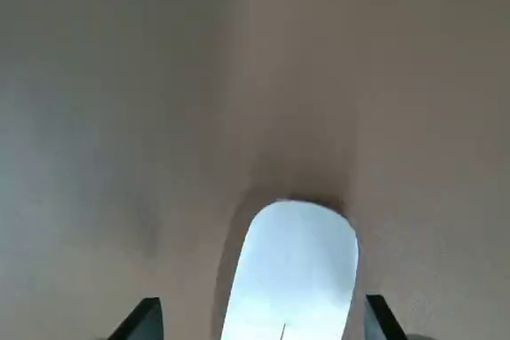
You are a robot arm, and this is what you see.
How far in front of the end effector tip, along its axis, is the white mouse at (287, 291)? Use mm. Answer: About 5 mm along the axis.
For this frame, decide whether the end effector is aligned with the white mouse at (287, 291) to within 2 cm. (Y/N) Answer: Y.
